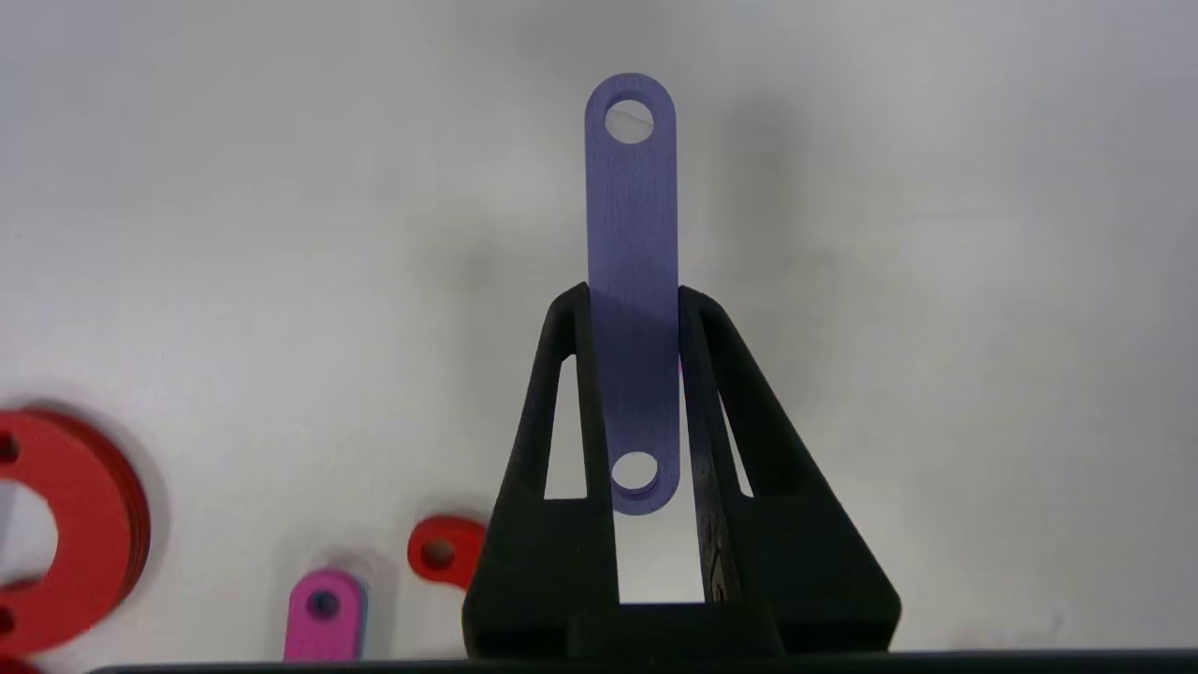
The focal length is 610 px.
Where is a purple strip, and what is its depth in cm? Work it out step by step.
Location: (630, 169)
Endpoints: (590, 294), (677, 293)
Apparent span = sqrt((677 - 590)^2 + (294 - 293)^2) = 87 px
Physical span ≈ 1.7 cm
Distance = focal length * physical span / apparent span = 610 * 1.7 / 87 = 11.9 cm
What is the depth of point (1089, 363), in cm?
18.6
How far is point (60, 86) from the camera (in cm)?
17.2
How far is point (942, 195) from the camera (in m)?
0.182
